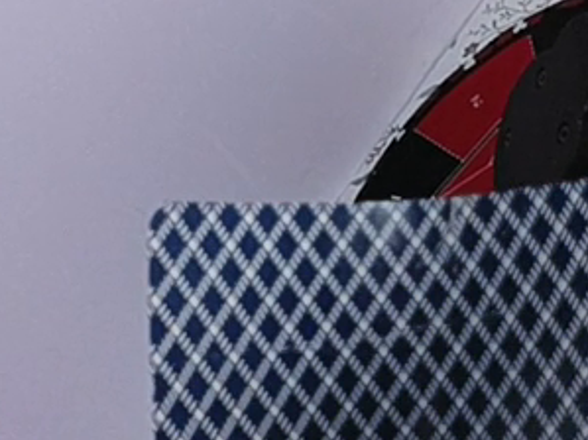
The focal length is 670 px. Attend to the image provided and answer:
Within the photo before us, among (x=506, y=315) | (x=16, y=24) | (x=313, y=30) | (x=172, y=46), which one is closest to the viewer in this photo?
(x=506, y=315)

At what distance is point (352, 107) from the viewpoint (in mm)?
632

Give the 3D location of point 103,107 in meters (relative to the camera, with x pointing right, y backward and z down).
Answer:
(-0.161, -0.544, -0.091)

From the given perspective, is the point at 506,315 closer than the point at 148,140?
Yes

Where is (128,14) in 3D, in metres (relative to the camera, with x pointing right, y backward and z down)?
(-0.140, -0.528, -0.166)

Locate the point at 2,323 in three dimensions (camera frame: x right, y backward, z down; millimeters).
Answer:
(-262, -564, 95)

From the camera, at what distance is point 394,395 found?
6.2 centimetres

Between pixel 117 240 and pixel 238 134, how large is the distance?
14.4cm

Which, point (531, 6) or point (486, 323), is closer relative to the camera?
point (486, 323)

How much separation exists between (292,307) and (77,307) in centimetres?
56.3

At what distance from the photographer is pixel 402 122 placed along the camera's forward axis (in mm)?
634

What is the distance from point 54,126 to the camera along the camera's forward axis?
1.750 feet

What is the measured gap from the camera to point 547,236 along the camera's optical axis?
6.0cm

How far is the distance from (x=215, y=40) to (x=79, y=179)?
166mm

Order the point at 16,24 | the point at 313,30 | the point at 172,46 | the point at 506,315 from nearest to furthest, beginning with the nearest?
the point at 506,315
the point at 16,24
the point at 172,46
the point at 313,30

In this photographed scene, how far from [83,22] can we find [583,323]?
528 millimetres

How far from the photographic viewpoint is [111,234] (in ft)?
1.900

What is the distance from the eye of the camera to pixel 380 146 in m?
0.643

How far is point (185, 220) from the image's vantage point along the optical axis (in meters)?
0.068

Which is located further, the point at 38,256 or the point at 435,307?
the point at 38,256

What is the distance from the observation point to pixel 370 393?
6.2cm

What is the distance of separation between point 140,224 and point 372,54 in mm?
268
